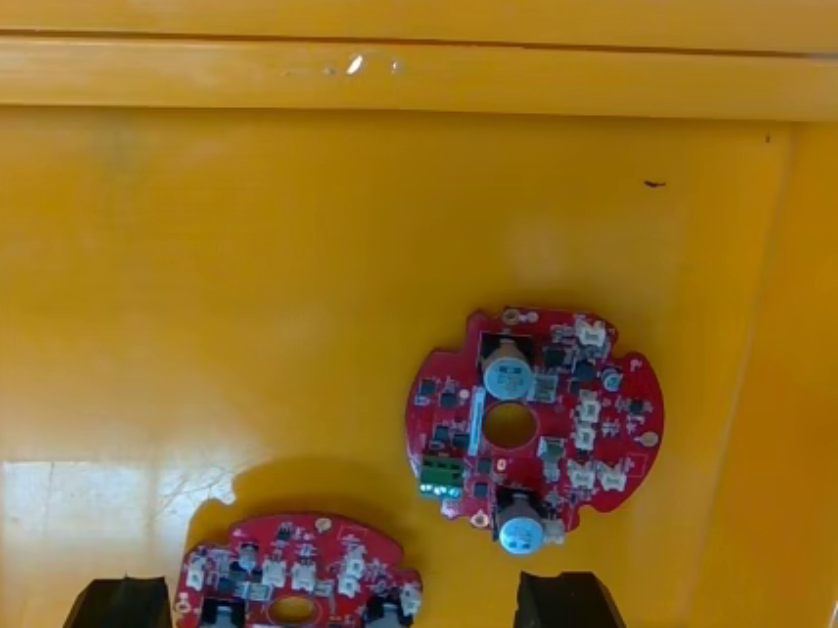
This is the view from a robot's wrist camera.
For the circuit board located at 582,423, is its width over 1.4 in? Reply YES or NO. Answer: YES.
